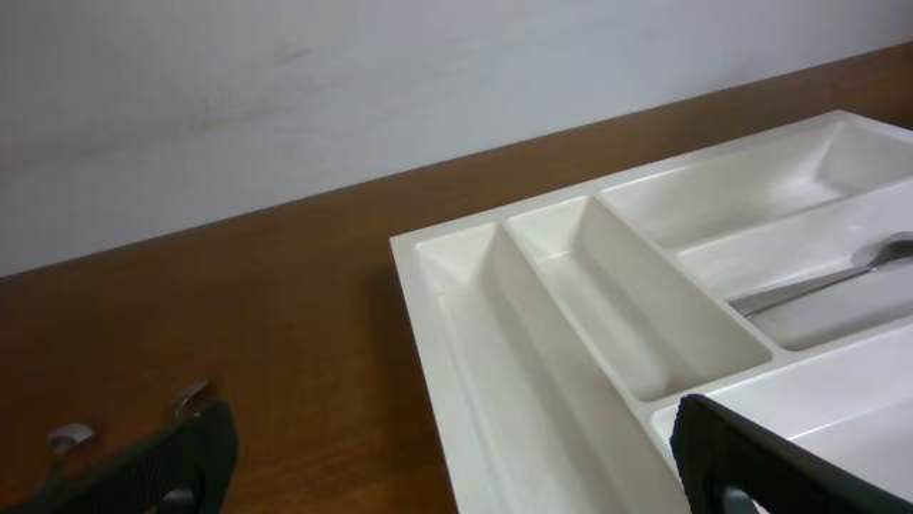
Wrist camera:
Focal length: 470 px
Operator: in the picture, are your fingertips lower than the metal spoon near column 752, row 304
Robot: yes
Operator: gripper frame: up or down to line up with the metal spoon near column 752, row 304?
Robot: down
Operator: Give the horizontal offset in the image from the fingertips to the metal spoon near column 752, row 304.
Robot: right: 202 mm
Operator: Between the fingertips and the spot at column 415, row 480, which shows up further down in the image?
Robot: the spot at column 415, row 480
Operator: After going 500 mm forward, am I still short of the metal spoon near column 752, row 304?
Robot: no
